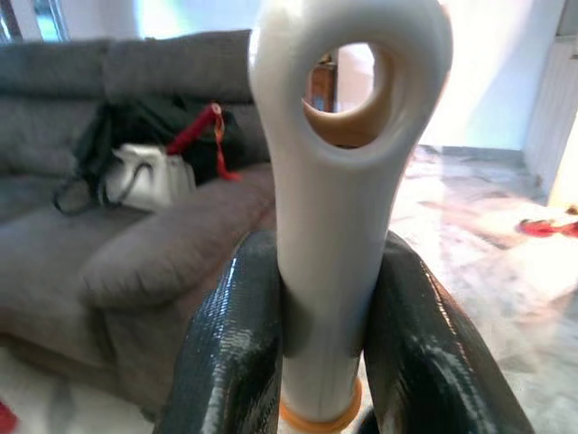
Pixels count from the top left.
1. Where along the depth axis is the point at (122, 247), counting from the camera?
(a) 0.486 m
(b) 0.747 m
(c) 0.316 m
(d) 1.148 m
b
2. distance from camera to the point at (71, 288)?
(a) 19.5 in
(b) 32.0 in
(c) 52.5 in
b
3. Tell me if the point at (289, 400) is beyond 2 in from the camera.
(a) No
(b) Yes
b
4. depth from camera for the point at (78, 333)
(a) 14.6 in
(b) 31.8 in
b
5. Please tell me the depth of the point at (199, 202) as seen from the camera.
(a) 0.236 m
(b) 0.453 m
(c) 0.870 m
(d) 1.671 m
c
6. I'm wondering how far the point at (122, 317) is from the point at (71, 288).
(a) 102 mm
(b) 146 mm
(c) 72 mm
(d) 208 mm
b
